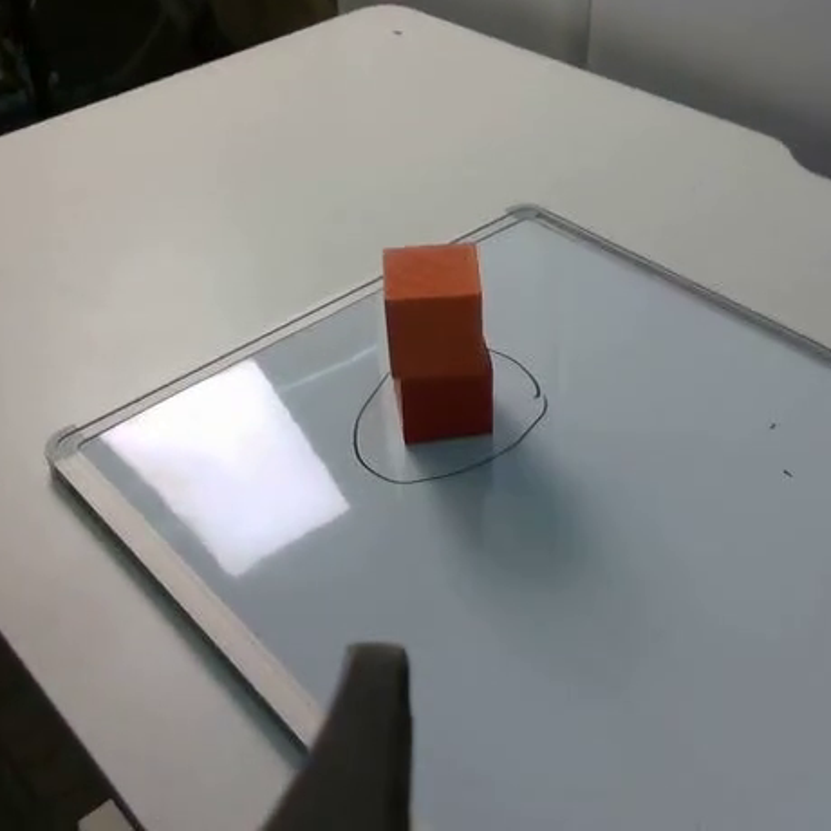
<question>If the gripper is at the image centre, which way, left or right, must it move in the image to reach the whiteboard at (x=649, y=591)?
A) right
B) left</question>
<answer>A) right</answer>
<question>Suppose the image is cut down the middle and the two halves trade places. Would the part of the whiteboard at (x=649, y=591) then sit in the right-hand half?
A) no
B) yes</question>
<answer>A) no</answer>
